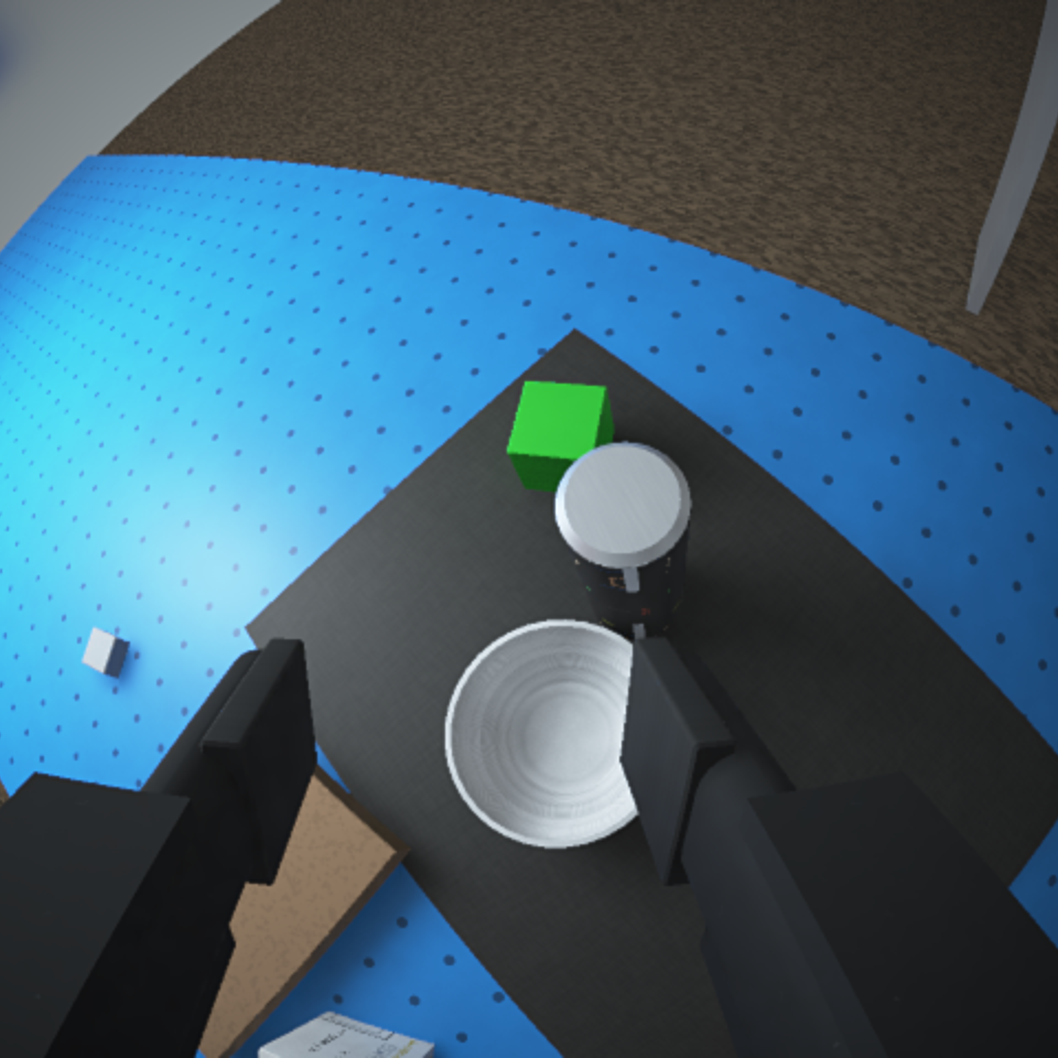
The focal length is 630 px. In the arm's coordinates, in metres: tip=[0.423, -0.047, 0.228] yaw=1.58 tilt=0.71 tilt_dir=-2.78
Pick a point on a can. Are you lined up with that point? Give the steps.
Can: at (627, 534)
Going straight down, the gripper lands at: (598, 756)
Gap right in the picture ≈ 0.028 m
Gap up in the picture ≈ 0.075 m
Picture right, in the arm's axes = (cos(yaw), sin(yaw)) = (cos(1.58), sin(1.58)) = (-0.009, 1.000)
Picture up, in the arm's axes = (-sin(yaw), cos(yaw)) = (-1.000, -0.009)
Move = gap right × picture right + gap up × picture up = 0.028 × (-0.009, 1.000) + 0.075 × (-1.000, -0.009) = (-0.075, 0.027) m
New position = tip + move = (0.423, -0.047) + (-0.075, 0.027) = (0.348, -0.020) m
Length of the move = √((-0.075)² + 0.027²) = 0.080 m
Lined up (within 0.02 m)? 0.080 ≥ 0.02, so no
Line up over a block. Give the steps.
Block: at (558, 430)
Going straight down, the gripper lands at: (598, 756)
Gap right in the picture ≈ -0.005 m
Gap up in the picture ≈ 0.175 m
Picture right, in the arm's axes = (cos(yaw), sin(yaw)) = (cos(1.58), sin(1.58)) = (-0.009, 1.000)
Picture up, in the arm's axes = (-sin(yaw), cos(yaw)) = (-1.000, -0.009)
Move = gap right × picture right + gap up × picture up = -0.005 × (-0.009, 1.000) + 0.175 × (-1.000, -0.009) = (-0.175, -0.007) m
New position = tip + move = (0.423, -0.047) + (-0.175, -0.007) = (0.248, -0.054) m
Length of the move = √((-0.175)² + (-0.007)²) = 0.175 m
Lined up to begin with (within 0.02 m)? 0.175 ≥ 0.02, so no
